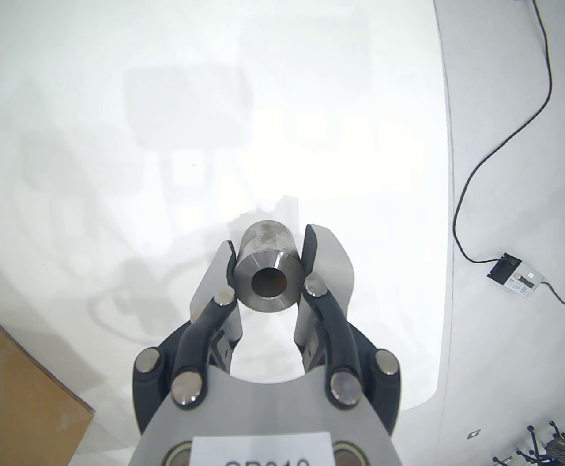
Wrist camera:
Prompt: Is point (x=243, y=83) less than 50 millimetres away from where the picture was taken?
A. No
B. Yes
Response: A

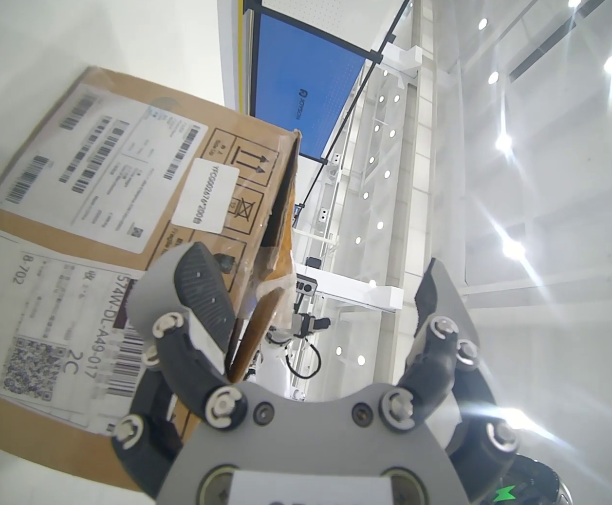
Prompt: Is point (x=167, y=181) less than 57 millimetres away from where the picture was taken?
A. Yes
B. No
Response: B

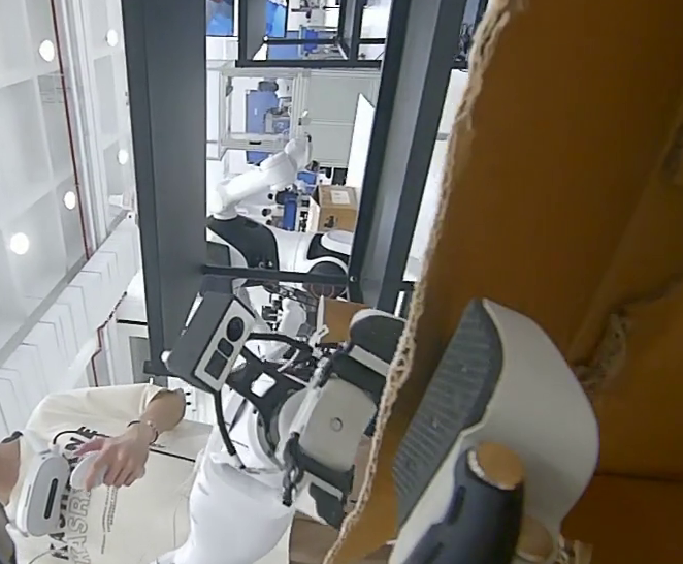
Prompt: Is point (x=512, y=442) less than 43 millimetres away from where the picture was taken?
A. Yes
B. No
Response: B

